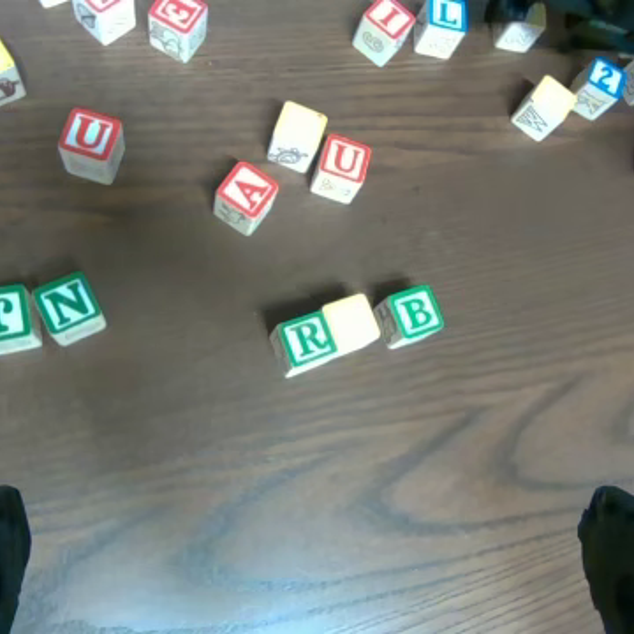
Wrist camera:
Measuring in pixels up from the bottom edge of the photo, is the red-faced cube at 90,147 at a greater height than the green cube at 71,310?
Yes.

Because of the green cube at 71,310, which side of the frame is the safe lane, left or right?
Right.

